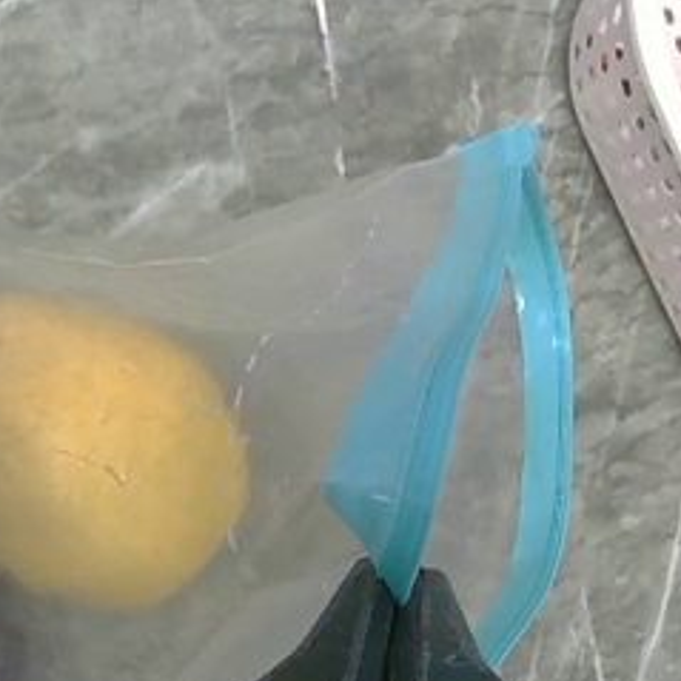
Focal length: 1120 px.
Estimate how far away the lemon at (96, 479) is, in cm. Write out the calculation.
True span: about 7.6 cm
Edge pixels: (93, 605), (102, 314)
Span in pixels = sqrt((102 - 93)^2 + (605 - 314)^2) = 291 px
Distance = focal length * true span / span in pixels = 1120 * 7.6 / 291 = 29.3 cm
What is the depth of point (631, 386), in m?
0.43
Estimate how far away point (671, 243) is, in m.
0.39
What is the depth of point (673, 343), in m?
0.44
